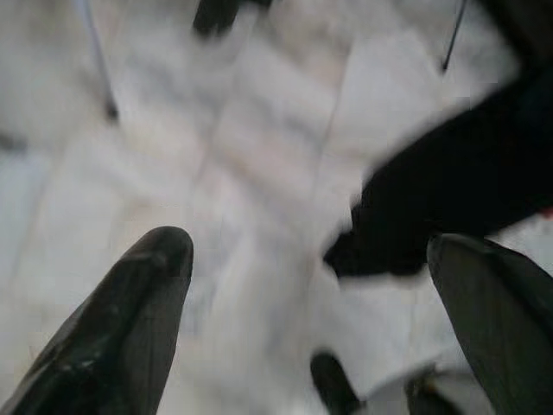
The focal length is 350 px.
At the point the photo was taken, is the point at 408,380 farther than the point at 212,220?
No

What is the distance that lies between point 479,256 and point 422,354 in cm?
81.3

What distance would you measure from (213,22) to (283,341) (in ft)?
2.325

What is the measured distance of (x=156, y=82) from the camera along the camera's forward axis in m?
0.828

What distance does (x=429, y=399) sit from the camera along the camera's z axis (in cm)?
38.9

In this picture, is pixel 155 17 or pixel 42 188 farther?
pixel 155 17

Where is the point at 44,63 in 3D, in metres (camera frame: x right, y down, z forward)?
(-0.538, -0.330, 0.802)

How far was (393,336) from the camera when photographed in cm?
77.3

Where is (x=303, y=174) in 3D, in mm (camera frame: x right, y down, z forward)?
(58, -82, 861)

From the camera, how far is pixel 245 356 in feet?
2.168

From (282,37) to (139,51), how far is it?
1.261ft

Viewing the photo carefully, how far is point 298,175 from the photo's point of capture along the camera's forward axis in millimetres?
855

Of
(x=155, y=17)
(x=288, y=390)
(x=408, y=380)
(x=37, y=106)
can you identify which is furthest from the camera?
(x=155, y=17)

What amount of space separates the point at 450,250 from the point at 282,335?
655 millimetres

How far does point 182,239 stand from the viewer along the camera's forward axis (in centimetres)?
9.5

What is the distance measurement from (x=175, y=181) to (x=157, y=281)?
715 millimetres

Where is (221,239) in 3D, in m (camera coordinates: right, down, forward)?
(-0.121, 0.066, 0.732)

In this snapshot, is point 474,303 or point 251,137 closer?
point 474,303

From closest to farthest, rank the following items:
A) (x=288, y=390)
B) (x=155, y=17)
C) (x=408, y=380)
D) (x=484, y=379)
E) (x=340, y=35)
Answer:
1. (x=484, y=379)
2. (x=408, y=380)
3. (x=288, y=390)
4. (x=155, y=17)
5. (x=340, y=35)

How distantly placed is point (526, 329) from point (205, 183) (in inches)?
29.26

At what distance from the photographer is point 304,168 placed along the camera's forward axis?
2.845 feet

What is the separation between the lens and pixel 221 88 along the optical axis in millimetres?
871

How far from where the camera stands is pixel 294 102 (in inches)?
36.27
